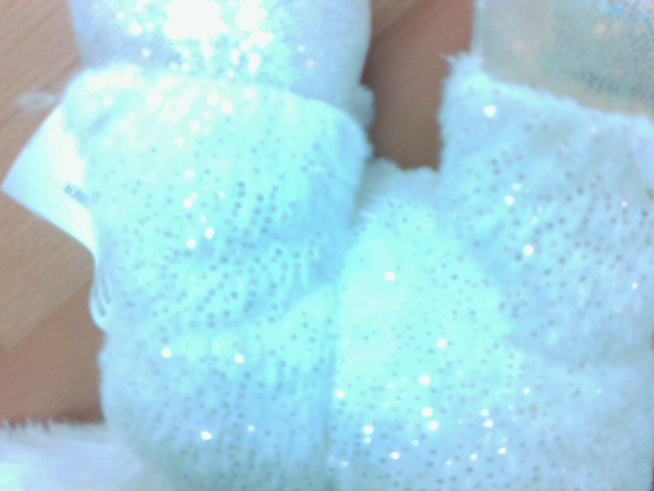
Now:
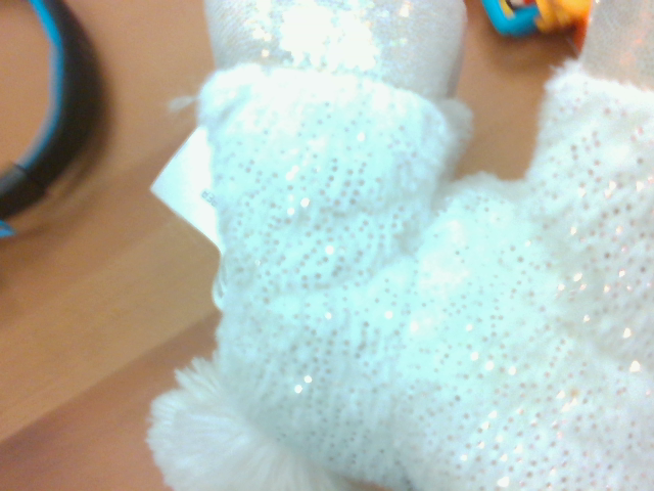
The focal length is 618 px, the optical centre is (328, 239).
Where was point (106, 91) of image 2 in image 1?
out of view
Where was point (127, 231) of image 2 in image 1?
out of view
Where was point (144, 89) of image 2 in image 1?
out of view
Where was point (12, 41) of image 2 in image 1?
out of view
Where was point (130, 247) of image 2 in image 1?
out of view
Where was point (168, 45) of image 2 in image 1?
out of view
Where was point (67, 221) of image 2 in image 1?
out of view
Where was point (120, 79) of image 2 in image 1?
out of view
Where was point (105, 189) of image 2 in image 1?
out of view
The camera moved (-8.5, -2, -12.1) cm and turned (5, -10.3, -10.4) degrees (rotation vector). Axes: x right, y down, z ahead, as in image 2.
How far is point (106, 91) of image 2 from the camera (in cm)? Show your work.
In image 1: out of view, so can't triangulate
Estimated depth ≈ 30.2 cm
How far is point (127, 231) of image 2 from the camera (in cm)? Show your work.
In image 1: out of view, so can't triangulate
Estimated depth ≈ 28.7 cm
